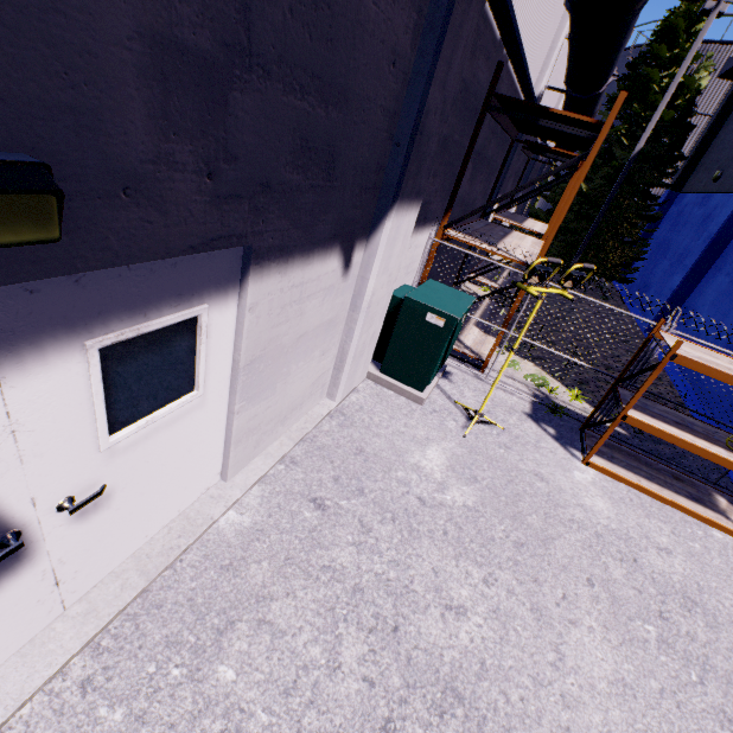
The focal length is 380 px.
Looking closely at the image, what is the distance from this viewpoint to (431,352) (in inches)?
229

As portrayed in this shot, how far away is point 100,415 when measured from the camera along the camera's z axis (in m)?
2.22

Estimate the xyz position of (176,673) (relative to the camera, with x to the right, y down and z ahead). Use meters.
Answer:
(-1.32, 2.12, 2.62)

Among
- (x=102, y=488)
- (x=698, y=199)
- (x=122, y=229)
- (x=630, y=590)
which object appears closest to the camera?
(x=122, y=229)

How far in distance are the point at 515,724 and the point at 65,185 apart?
438cm

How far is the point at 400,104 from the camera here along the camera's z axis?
12.1 feet

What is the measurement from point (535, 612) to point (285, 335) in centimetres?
364

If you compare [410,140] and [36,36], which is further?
[410,140]

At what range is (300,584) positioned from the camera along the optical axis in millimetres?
3331

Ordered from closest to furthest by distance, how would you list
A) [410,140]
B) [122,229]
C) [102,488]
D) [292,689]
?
[122,229]
[102,488]
[292,689]
[410,140]

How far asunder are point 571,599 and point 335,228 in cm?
445

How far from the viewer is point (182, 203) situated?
6.60 ft

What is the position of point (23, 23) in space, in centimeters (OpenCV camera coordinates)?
(-108, -108, 122)

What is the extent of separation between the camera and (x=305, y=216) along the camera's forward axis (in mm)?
3075

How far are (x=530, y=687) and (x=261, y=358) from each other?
3594mm

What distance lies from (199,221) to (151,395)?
120cm

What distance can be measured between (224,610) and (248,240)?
2846mm

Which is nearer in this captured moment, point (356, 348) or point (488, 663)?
point (488, 663)

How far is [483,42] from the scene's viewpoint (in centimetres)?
495

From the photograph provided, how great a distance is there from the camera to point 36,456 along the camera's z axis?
6.53 ft

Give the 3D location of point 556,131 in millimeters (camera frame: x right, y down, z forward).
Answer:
(3732, -4616, 7442)

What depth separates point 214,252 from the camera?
2.47 metres

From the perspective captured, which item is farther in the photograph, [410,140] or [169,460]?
[410,140]
